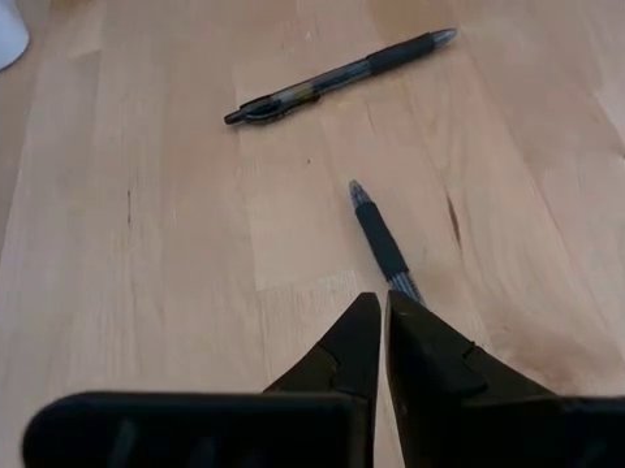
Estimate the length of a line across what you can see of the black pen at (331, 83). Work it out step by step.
True size ≈ 14.3 cm
Edge pixels: (227, 124), (455, 35)
Size in pixels = √((455 - 227)² + (124 - 35)²) = 245 px
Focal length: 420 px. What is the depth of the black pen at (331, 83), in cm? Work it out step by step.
Depth = focal length · true size / size in pixels = 420 · 14.3 / 245 = 24.5 cm
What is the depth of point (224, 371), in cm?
18.3
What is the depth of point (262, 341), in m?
0.19
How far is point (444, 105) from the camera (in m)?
0.23
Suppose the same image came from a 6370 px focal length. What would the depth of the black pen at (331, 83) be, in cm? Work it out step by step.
Depth = focal length · true size / size in pixels = 6370 · 14.3 / 245 = 371.8 cm
